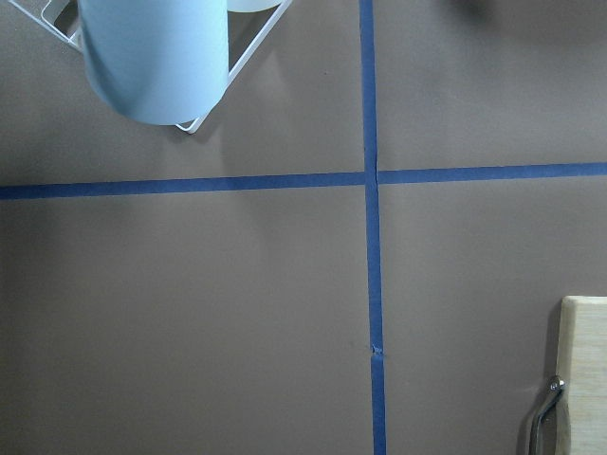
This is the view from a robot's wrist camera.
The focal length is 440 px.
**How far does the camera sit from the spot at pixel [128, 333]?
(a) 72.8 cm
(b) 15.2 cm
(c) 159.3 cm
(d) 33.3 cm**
d

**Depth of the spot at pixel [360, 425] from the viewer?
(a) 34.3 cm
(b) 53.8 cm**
a

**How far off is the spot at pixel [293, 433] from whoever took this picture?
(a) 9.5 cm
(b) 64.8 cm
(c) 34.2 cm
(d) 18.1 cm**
c

